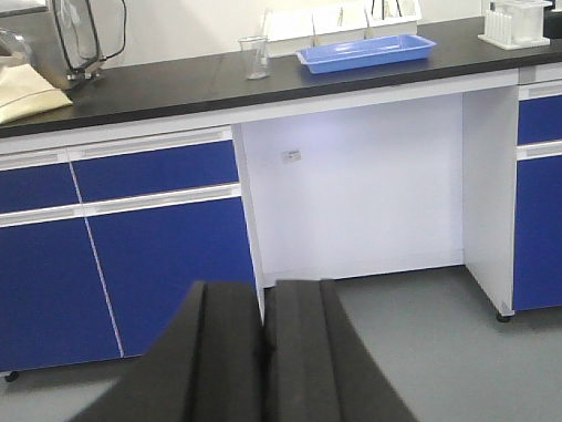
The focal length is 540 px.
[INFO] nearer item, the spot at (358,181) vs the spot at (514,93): spot at (514,93)
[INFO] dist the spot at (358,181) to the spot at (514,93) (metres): 0.55
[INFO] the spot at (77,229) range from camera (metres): 1.32
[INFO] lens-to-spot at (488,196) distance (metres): 1.50
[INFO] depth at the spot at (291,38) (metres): 1.58
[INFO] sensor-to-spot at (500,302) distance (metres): 1.54
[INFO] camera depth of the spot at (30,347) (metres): 1.44
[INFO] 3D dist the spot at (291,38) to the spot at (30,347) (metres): 1.12
